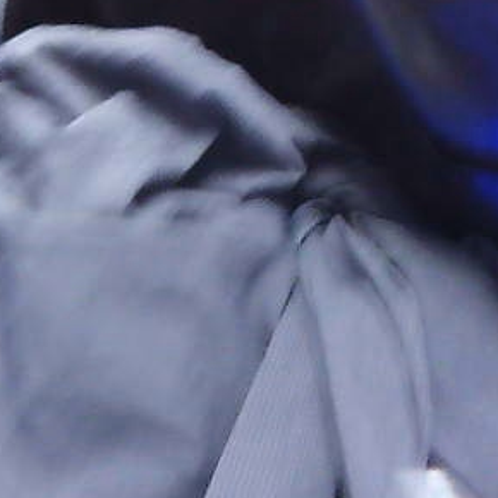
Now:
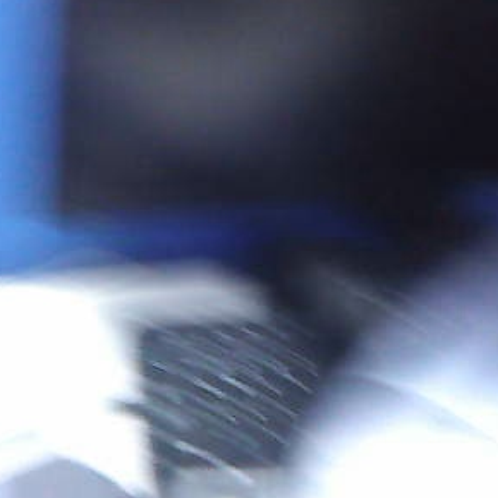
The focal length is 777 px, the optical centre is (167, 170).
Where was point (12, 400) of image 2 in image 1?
out of view
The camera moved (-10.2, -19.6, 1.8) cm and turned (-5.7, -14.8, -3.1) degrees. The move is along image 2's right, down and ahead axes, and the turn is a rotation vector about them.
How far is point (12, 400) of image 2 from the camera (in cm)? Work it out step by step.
Same point in image 1: out of view, so can't triangulate
Depth by eye: about 50.0 cm
